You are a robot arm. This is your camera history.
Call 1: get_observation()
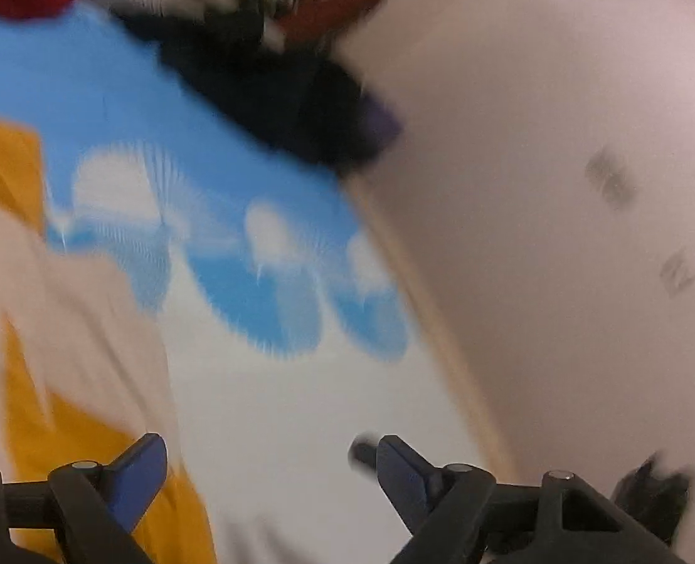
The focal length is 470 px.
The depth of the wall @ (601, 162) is 1157 millimeters.
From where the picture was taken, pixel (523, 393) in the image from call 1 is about 1207 millimeters away.
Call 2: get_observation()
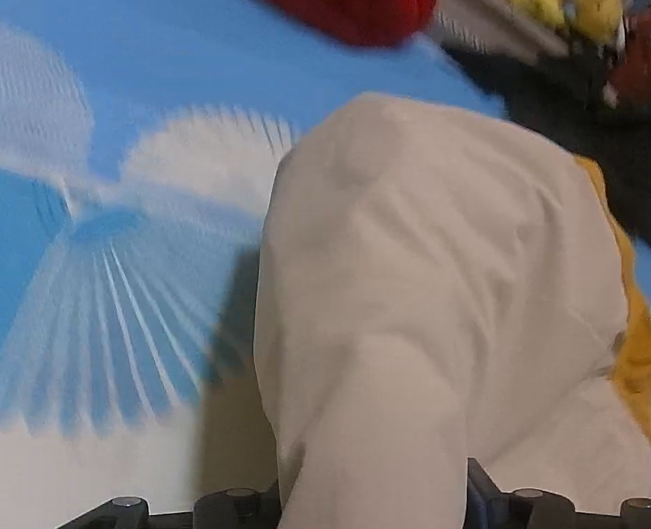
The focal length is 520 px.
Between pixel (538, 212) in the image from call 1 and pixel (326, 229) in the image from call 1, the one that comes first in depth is pixel (326, 229) in the image from call 1.
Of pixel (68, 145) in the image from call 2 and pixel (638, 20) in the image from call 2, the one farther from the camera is pixel (638, 20) in the image from call 2.
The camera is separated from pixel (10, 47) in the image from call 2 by 330 millimeters.
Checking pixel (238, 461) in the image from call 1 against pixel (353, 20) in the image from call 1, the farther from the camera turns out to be pixel (353, 20) in the image from call 1.
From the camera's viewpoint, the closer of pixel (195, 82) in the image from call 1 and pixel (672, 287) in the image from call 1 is pixel (195, 82) in the image from call 1.
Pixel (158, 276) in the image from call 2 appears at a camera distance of 255 millimeters.
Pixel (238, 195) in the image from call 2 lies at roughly 335 millimeters from the camera.
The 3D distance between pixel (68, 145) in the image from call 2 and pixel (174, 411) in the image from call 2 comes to 187 millimeters.
